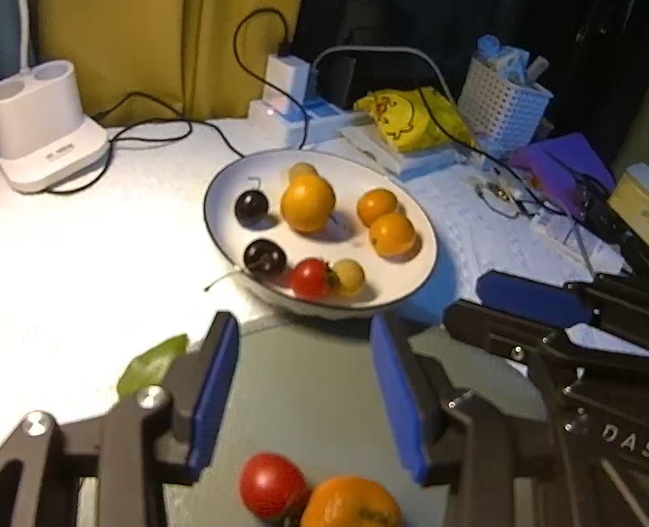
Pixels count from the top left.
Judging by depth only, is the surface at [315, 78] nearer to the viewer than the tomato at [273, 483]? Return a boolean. false
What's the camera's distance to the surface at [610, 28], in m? 0.677 m
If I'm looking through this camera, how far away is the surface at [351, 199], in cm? 34.6 cm
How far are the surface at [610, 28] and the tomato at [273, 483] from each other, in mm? 1138 mm
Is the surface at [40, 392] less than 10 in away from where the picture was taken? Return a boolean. true
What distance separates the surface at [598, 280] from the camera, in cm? 16.2 cm
